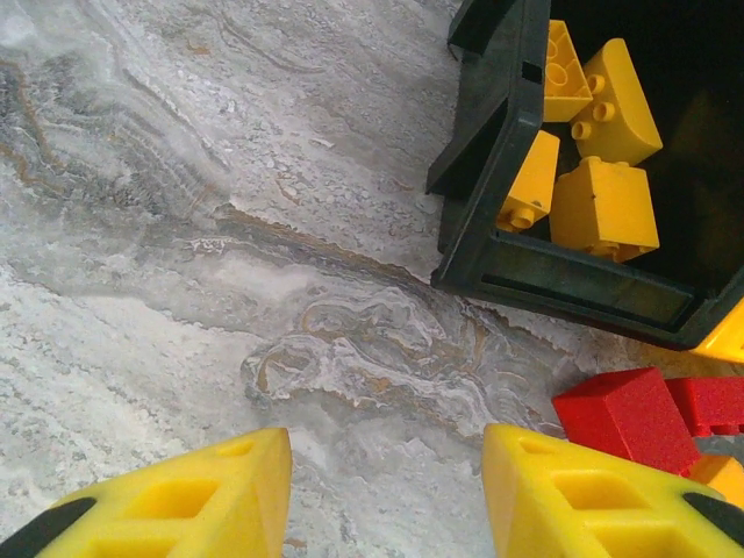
The gap between the jaw tips and the black bin at pixel column 558, row 285 is about 0.111 metres.
